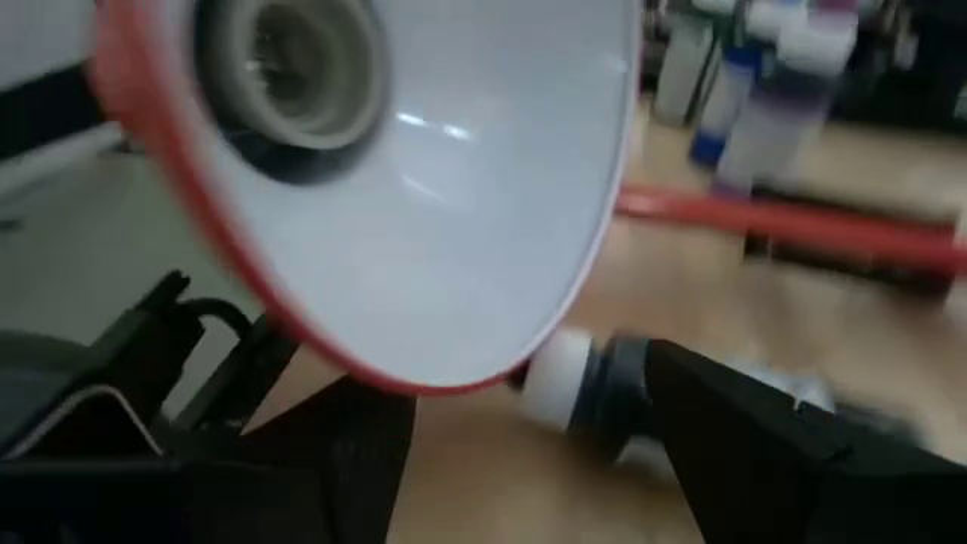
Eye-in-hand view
> Is the white cap at (x=559, y=393) less than 4 cm away from the gripper tips or not?
Yes.
